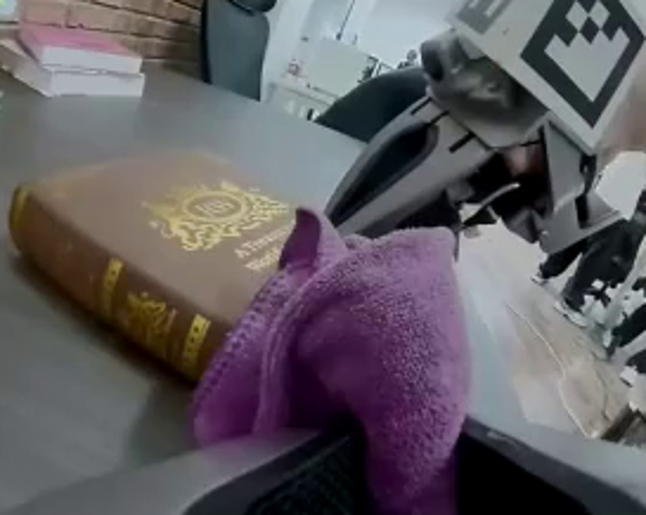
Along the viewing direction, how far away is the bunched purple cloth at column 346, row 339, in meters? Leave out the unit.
0.096

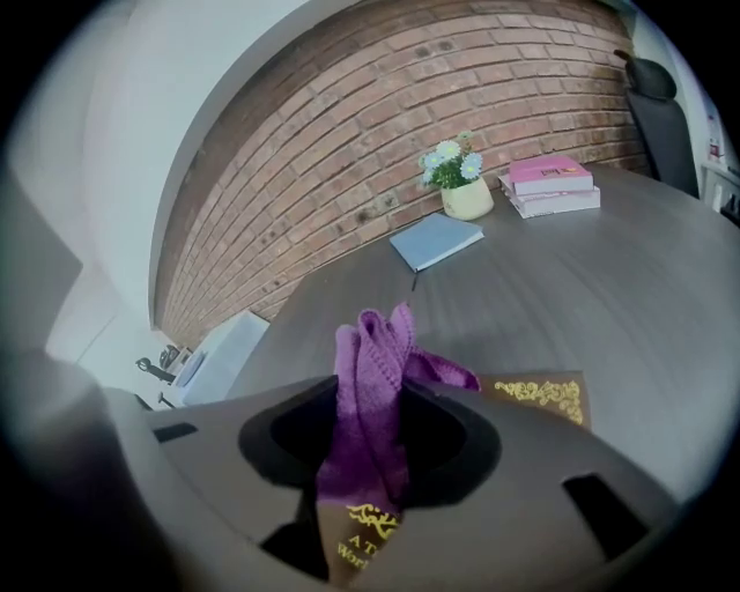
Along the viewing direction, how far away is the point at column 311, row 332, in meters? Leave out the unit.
0.338

